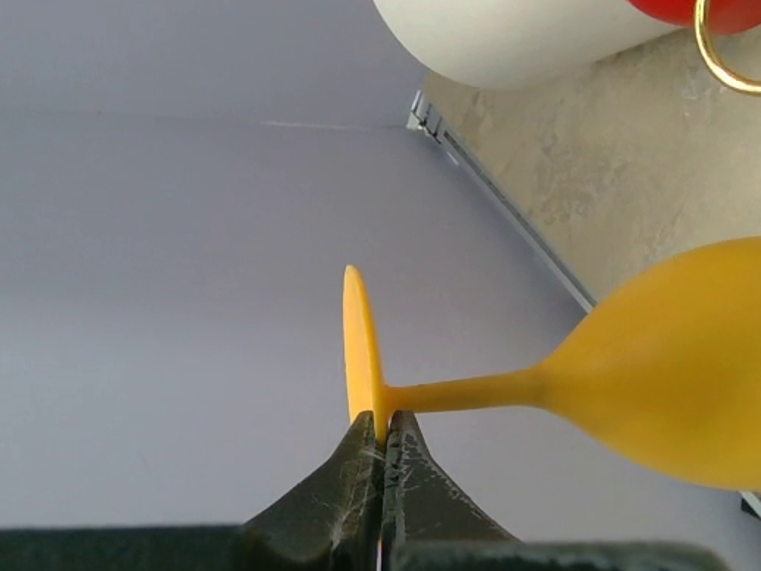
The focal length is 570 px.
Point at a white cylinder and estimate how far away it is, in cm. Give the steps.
Position in the image: (482, 38)
Opposite edges: (390, 28), (674, 28)
Apparent size = 674 - 390 = 284 px
Real size ≈ 19.7 cm
Distance = focal length * real size / apparent size = 570 * 19.7 / 284 = 39.5 cm
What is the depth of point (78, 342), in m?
0.427
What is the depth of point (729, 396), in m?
0.146
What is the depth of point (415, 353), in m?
0.534
